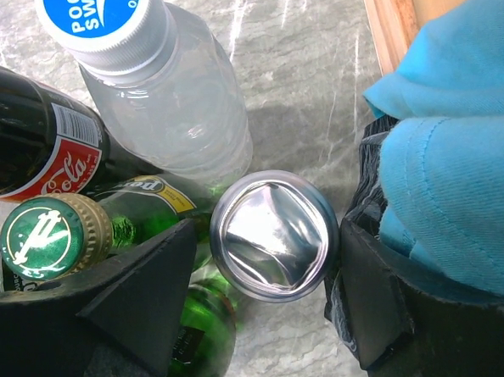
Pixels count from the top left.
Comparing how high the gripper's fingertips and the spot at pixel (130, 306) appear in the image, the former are higher.
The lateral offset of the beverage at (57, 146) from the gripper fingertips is 4in to the left.
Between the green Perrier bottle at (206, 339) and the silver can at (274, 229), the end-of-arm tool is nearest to the silver can.
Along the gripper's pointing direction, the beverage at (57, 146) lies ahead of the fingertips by 1in.
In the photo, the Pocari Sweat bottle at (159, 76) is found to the left of the gripper.
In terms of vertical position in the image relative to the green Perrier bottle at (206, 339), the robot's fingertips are further up.
